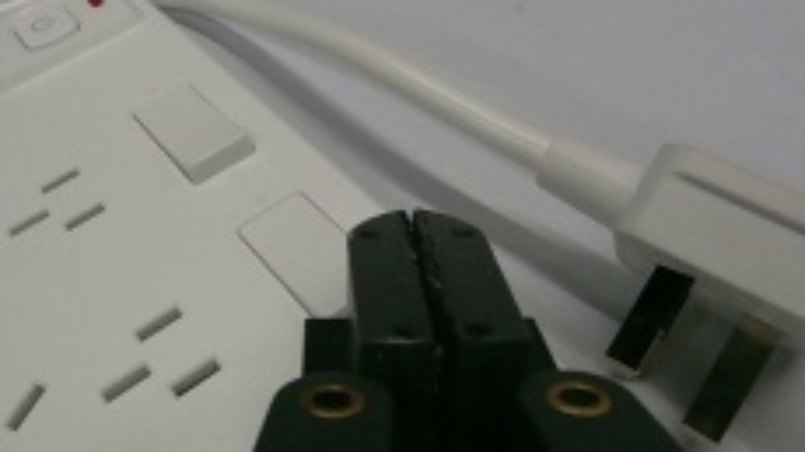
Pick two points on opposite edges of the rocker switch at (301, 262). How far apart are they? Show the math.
Physical size ≈ 1.3 cm
Edge pixels: (280, 282), (339, 228)
Size in the image = √((339 - 280)² + (282 - 228)²) = 80 px
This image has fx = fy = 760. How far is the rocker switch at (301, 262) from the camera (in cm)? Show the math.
Distance from the camera = focal length × physical size / size in the image = 760 × 1.3 / 80 = 12.3 cm
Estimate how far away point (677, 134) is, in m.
0.16
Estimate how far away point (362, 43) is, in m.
0.16
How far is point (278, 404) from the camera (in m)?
0.07
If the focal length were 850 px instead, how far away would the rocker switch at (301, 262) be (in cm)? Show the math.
Distance from the camera = focal length × physical size / size in the image = 850 × 1.3 / 80 = 13.8 cm
